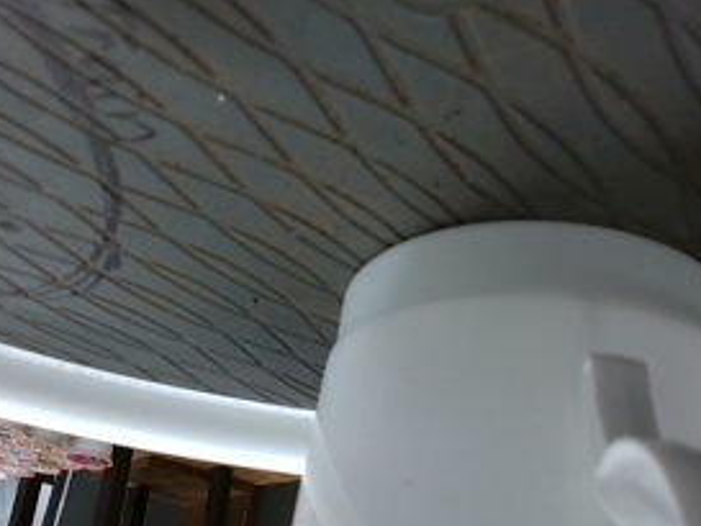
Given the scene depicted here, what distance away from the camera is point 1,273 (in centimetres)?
14.0

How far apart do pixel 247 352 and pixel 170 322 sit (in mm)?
18

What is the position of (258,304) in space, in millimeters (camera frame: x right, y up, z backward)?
(-16, -7, -140)

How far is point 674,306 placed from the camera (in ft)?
0.335

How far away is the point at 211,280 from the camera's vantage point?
135mm

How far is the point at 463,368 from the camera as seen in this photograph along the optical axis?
9.8 centimetres

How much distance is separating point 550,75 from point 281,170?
3.8cm

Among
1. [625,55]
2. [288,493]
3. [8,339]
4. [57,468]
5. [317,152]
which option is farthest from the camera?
[288,493]

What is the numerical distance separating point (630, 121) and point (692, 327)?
31mm

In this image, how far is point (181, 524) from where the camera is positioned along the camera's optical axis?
45.72 inches

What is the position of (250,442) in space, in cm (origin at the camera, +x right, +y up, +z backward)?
(-2.3, -4.2, -18.3)

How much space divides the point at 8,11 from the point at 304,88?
0.032 m

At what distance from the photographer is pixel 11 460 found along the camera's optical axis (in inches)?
35.15

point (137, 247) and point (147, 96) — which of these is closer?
point (147, 96)

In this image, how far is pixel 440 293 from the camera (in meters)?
0.106

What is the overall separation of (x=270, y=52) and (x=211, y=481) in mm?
960

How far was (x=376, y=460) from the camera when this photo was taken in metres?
0.098

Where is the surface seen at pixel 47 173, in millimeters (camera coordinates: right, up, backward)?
(-42, 13, -112)

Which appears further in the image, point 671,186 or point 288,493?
point 288,493

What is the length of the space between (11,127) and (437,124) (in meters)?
0.055

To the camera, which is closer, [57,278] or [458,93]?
[458,93]

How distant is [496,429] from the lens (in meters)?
0.092

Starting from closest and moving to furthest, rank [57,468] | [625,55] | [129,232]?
1. [625,55]
2. [129,232]
3. [57,468]
